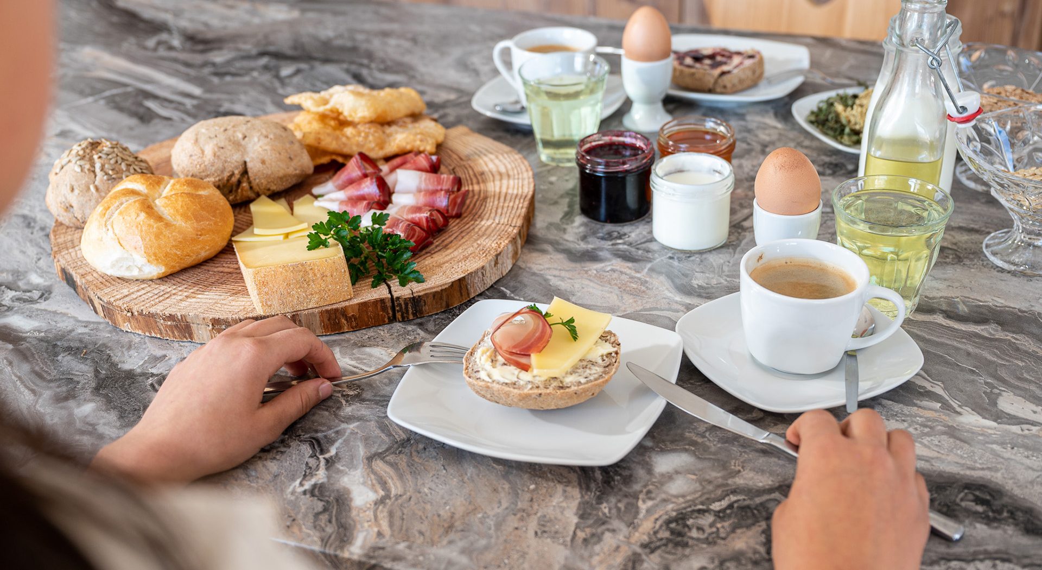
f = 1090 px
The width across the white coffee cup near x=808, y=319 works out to 7 centimeters.
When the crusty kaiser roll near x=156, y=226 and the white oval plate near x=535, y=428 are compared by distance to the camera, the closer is the white oval plate.
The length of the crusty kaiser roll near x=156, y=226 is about 11 centimeters.
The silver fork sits 65 centimeters from the camera.
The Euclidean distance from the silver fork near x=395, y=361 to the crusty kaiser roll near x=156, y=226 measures 21 centimeters.
